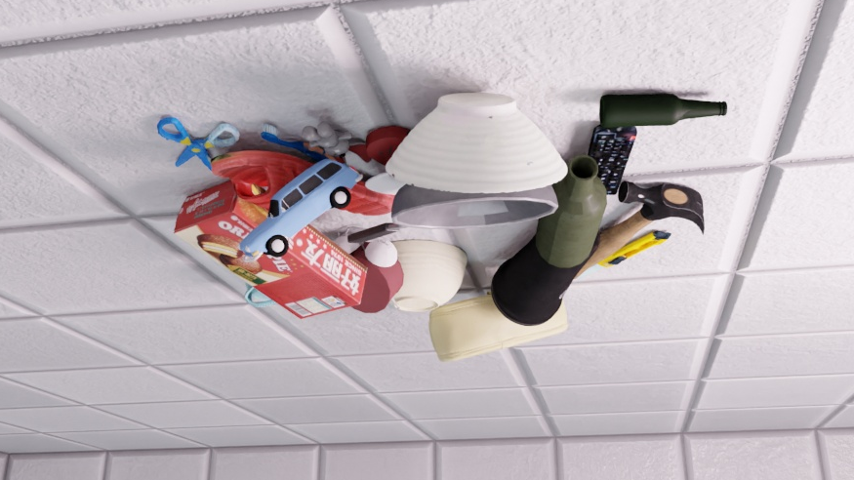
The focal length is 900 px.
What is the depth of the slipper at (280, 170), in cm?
104.3
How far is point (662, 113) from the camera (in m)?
0.873
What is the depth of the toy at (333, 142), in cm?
96.0
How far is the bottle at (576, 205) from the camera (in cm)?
102.5
